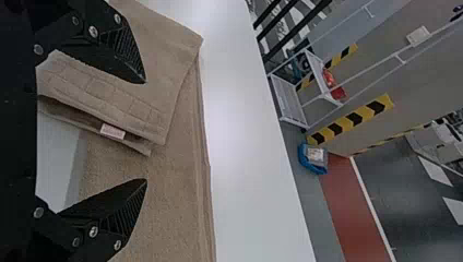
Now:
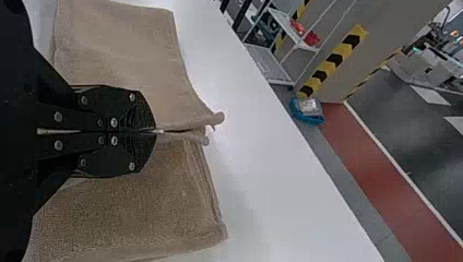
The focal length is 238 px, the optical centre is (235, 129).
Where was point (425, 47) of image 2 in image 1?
[442, 122]
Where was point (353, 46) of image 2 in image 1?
[375, 112]
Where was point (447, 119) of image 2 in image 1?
[444, 200]
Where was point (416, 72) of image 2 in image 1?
[428, 145]
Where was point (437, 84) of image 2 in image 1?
[444, 162]
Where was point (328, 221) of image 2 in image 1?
out of view
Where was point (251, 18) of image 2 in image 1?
[286, 51]
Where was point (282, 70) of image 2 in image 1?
[300, 111]
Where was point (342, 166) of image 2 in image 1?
[330, 224]
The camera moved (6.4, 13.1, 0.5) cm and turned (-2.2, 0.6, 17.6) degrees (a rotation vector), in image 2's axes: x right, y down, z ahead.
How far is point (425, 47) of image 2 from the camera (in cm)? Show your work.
Match in image 1: (442, 122)
Lens distortion: small
Without the rotation = (442, 122) rotated by (2.2, -0.6, -17.6) degrees = (426, 51)
Shift in y = 51 - 47 = 4 px, too small to triangulate
Depth by eye ≈ 738.0 cm
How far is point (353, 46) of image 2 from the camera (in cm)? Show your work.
Match in image 1: (375, 112)
Lens distortion: small
Without the rotation = (375, 112) rotated by (2.2, -0.6, -17.6) degrees = (360, 62)
Shift in y = 62 - 46 = 16 px
Pixels from centre = 62 - 129 = -67 px
Depth = (focal length × move down - pixels from centre × move ahead) / shift = (238 × 13.1 - (-67) × 0.5) / 16 = (3117.8 - (-33.5)) / 16 = 3151.3 / 16 = 197.0 cm
